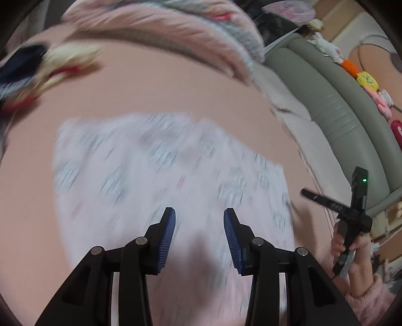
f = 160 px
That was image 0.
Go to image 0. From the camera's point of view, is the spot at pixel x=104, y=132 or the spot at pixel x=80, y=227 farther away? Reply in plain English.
Measured from the camera, the farther of the spot at pixel x=80, y=227 and the spot at pixel x=104, y=132 is the spot at pixel x=104, y=132.

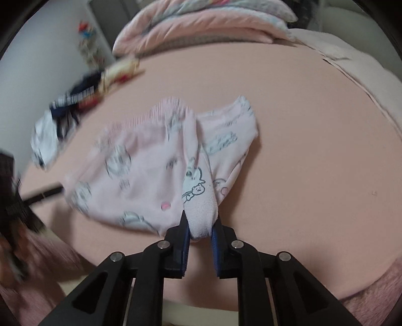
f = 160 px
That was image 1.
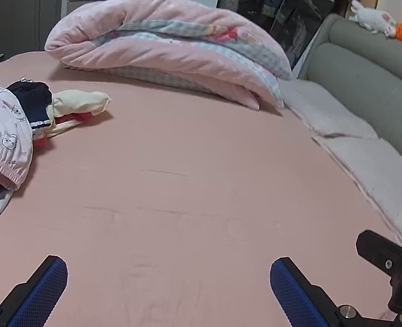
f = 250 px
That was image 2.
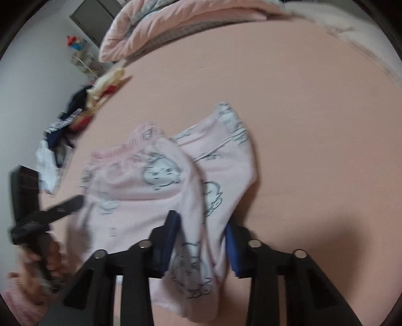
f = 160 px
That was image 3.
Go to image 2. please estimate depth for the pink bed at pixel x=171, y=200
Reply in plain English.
The pink bed at pixel x=171, y=200 appears at a camera distance of 43.8 cm.

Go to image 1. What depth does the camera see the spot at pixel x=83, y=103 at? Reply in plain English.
The range from the camera to the spot at pixel x=83, y=103 is 40.2 cm.

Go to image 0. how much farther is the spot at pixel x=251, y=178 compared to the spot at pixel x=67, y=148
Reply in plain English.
Behind the spot at pixel x=67, y=148, at a greater camera distance, sits the spot at pixel x=251, y=178, by 14.9 cm.

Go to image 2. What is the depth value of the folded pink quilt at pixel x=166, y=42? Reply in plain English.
The z-distance from the camera to the folded pink quilt at pixel x=166, y=42 is 77.6 cm.

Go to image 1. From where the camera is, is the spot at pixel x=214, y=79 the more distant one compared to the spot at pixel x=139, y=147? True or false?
True

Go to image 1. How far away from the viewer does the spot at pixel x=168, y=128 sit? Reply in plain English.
The camera sees the spot at pixel x=168, y=128 at a depth of 19.7 cm.

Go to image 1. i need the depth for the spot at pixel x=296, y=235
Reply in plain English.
Relative to the camera, the spot at pixel x=296, y=235 sits at a depth of 11.7 cm.

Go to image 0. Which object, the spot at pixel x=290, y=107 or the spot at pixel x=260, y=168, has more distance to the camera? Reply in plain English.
Of the spot at pixel x=290, y=107 and the spot at pixel x=260, y=168, the one sitting further away is the spot at pixel x=290, y=107.

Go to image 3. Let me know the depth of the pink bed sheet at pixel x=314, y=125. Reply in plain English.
The pink bed sheet at pixel x=314, y=125 is at a depth of 12.1 cm.

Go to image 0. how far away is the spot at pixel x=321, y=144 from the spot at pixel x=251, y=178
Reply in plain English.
Measured in 3D, the distance from the spot at pixel x=251, y=178 to the spot at pixel x=321, y=144 is 69.2 cm.

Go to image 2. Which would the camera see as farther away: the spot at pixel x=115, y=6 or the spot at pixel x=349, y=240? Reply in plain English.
Of the spot at pixel x=115, y=6 and the spot at pixel x=349, y=240, the more remote from the camera is the spot at pixel x=115, y=6.

